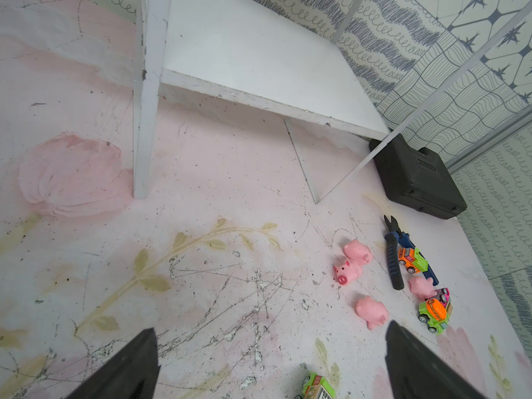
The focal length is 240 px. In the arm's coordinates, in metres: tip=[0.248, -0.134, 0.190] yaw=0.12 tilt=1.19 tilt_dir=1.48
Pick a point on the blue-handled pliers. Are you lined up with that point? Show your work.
Blue-handled pliers: at (397, 238)
Spot straight below the gripper: (182, 380)
Offset right in the image ≈ 0.349 m
Offset up in the image ≈ 0.225 m
Image right, in the arm's axes = (cos(yaw), sin(yaw)) = (cos(0.12), sin(0.12)) = (0.993, 0.120)
Image up, in the arm's axes = (-sin(yaw), cos(yaw)) = (-0.120, 0.993)
Move = offset right · image right + offset up · image up = 0.349 · (0.993, 0.120) + 0.225 · (-0.120, 0.993) = (0.320, 0.265) m
New position = tip + move = (0.248, -0.134) + (0.320, 0.265) = (0.568, 0.131) m
Length of the move = √(0.320² + 0.265²) = 0.415 m
Lined up (within 0.02 m)? 0.415 ≥ 0.02, so no
